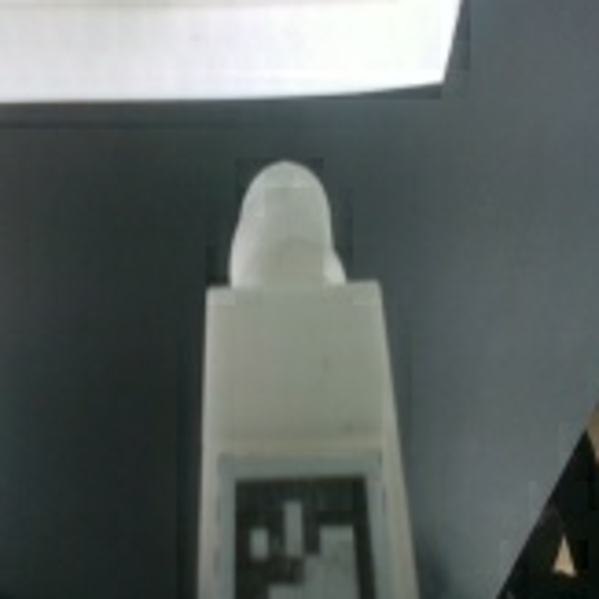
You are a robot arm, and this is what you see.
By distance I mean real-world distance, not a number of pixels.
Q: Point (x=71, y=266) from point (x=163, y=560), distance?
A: 193 mm
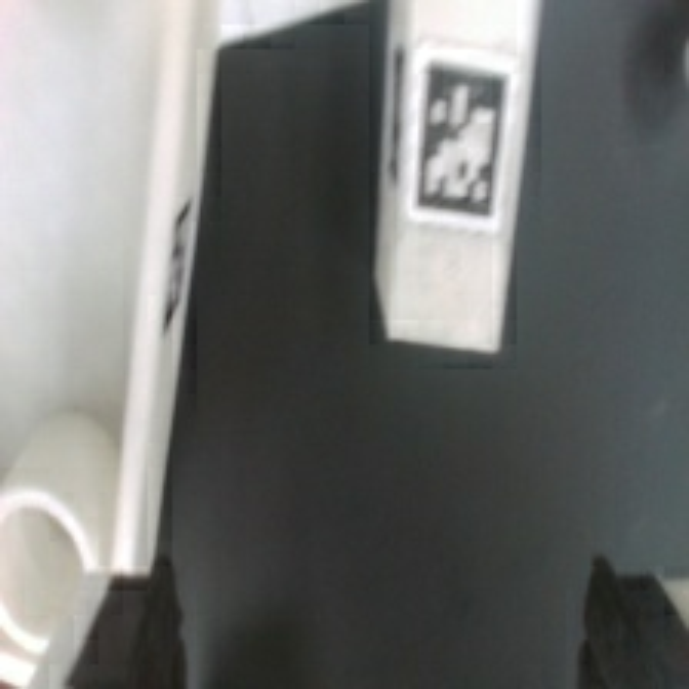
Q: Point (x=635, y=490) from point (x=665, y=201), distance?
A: 61 mm
